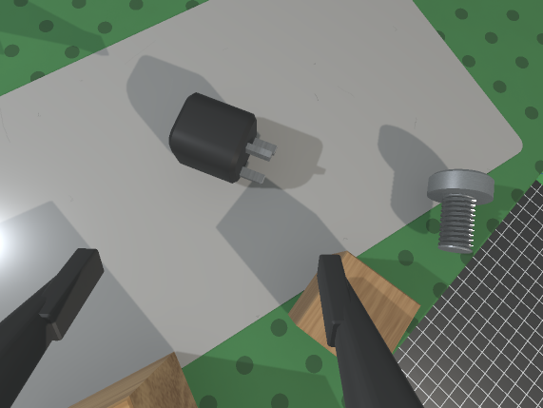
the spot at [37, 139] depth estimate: 23.4 centimeters
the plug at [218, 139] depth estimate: 19.4 centimeters
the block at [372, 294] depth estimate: 17.8 centimeters
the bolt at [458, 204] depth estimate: 21.4 centimeters
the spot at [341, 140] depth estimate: 24.5 centimeters
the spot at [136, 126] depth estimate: 23.9 centimeters
